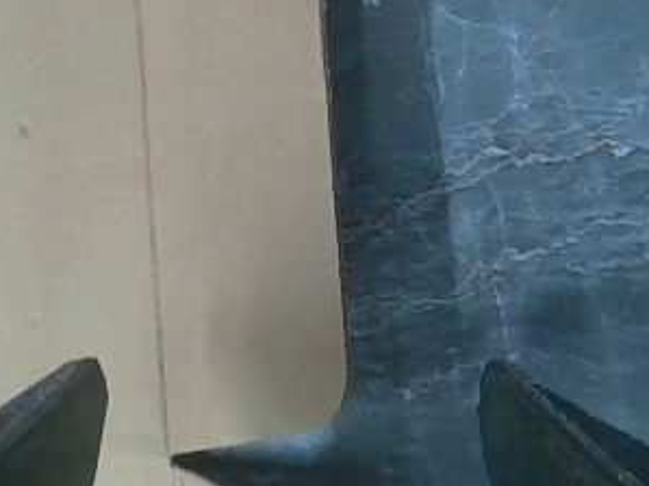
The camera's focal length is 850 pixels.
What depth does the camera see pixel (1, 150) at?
21.1 cm.

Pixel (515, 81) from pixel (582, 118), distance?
1.4 cm.

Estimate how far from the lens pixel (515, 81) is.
15.9 cm.

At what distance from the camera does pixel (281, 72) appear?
17.8 cm.

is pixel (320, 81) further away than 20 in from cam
No.

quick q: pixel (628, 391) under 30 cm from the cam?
Yes.

